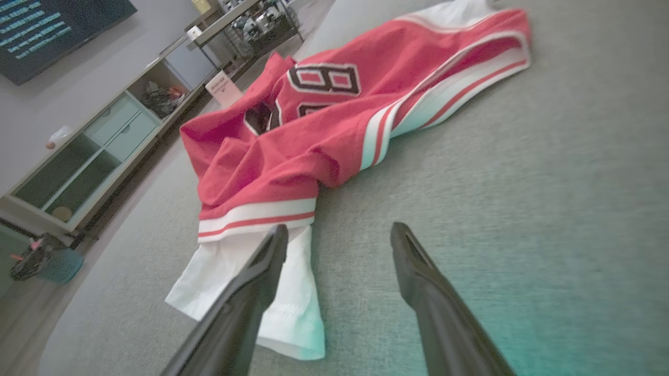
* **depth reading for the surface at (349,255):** 15.7 cm
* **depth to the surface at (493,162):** 14.5 cm
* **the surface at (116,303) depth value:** 27.7 cm
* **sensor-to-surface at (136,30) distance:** 210.9 cm
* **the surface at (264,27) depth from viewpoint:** 239.5 cm
